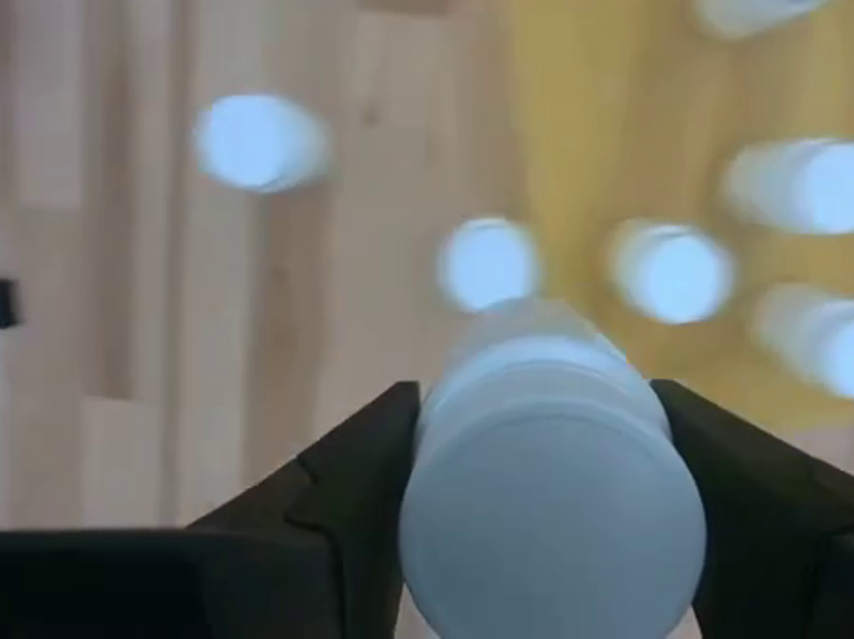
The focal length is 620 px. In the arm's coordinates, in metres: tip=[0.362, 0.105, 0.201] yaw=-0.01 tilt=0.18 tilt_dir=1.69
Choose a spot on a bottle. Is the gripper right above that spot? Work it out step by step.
Bottle: pixel (556, 527)
Going straight down, the gripper lands at: (536, 403)
Gap right in the image ≈ 0.000 m
Gap up in the image ≈ -0.002 m
Image right, in the arm's axes = (cos(yaw), sin(yaw)) = (cos(-0.01), sin(-0.01)) = (1.000, -0.010)
Image up, in the arm's axes = (-sin(yaw), cos(yaw)) = (0.010, 1.000)
Move = gap right × image right + gap up × image up = 0.000 × (1.000, -0.010) + (-0.002) × (0.010, 1.000) = (0.000, -0.002) m
New position = tip + move = (0.362, 0.105) + (0.000, -0.002) = (0.362, 0.103) m
Distance to move = √(0.000² + (-0.002)²) = 0.002 m
Lined up (within 0.02 m)? 0.002 < 0.02, so yes
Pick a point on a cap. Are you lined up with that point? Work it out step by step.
Cap: pixel (487, 257)
Going straight down, the gripper lands at: (536, 403)
Gap right in the image ≈ -0.009 m
Gap up in the image ≈ 0.009 m
Image right, in the arm's axes = (cos(yaw), sin(yaw)) = (cos(-0.01), sin(-0.01)) = (1.000, -0.010)
Image up, in the arm's axes = (-sin(yaw), cos(yaw)) = (0.010, 1.000)
Move = gap right × image right + gap up × image up = -0.009 × (1.000, -0.010) + 0.009 × (0.010, 1.000) = (-0.009, 0.009) m
New position = tip + move = (0.362, 0.105) + (-0.009, 0.009) = (0.353, 0.114) m
Distance to move = √((-0.009)² + 0.009²) = 0.013 m
Lined up (within 0.02 m)? 0.013 < 0.02, so yes
